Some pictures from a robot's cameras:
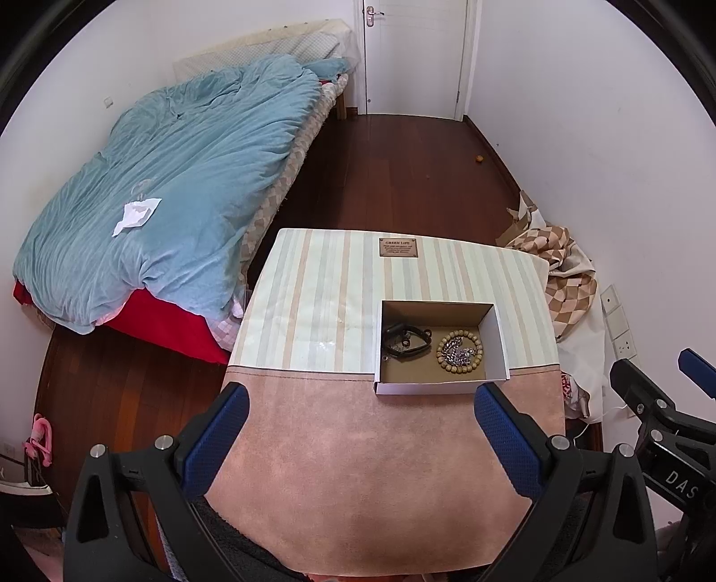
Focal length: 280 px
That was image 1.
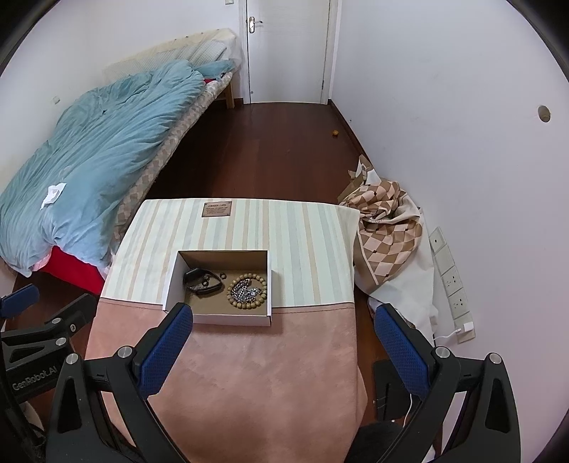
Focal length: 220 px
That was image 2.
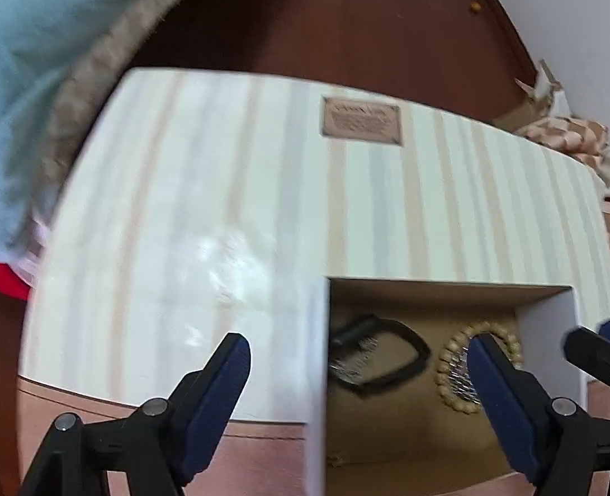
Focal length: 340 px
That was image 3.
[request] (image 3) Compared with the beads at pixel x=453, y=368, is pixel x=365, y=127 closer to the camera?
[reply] nope
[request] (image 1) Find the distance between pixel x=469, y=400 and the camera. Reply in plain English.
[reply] I'd estimate 374mm.
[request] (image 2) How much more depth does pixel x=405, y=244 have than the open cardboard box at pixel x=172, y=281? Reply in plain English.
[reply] About 374mm.
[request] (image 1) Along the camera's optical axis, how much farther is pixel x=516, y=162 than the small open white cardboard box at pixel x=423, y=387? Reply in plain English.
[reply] Around 909mm, I think.
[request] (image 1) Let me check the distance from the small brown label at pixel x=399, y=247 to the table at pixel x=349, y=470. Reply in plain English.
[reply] I'd say 407mm.
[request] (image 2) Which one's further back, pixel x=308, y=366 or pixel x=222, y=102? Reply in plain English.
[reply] That would be pixel x=222, y=102.
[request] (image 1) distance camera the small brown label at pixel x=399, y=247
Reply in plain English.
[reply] The camera is 532mm from the small brown label at pixel x=399, y=247.
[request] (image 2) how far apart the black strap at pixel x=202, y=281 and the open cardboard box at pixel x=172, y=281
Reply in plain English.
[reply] Straight line: 76mm.
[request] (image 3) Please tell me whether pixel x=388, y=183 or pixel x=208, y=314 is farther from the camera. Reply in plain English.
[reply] Pixel x=388, y=183 is farther.
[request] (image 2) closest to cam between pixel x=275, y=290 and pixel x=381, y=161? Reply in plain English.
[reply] Looks like pixel x=275, y=290.
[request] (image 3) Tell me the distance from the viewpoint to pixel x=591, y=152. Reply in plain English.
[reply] About 551mm.
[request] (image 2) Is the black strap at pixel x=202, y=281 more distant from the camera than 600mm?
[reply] nope
